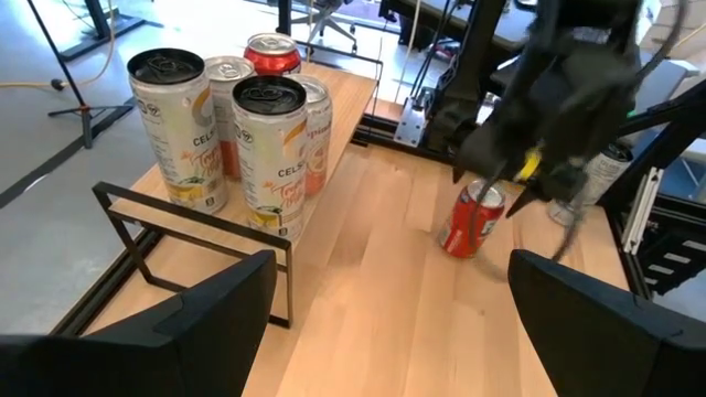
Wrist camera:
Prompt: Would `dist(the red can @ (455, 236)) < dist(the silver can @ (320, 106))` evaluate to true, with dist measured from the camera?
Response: No.

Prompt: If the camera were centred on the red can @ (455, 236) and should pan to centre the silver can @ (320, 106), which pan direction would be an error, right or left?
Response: Right.

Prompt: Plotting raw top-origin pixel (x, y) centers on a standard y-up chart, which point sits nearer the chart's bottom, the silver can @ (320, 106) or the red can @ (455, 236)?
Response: The silver can.

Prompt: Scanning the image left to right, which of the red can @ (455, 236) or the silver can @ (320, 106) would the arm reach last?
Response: The red can.

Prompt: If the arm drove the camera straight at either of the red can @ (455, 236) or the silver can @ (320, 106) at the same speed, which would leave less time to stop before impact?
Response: The silver can.

